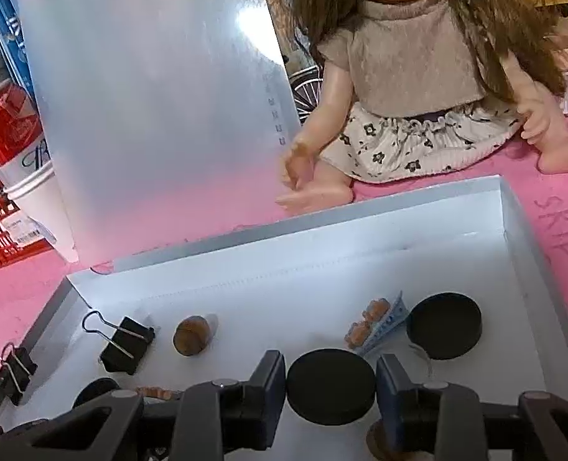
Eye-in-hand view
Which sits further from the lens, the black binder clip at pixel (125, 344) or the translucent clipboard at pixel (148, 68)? translucent clipboard
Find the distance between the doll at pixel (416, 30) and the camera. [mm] 273
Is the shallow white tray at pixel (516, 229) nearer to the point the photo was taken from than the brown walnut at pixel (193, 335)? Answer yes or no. Yes
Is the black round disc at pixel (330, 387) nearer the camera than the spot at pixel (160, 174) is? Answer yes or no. Yes
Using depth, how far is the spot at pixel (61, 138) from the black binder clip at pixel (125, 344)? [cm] 21.7
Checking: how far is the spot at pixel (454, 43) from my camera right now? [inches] 10.6
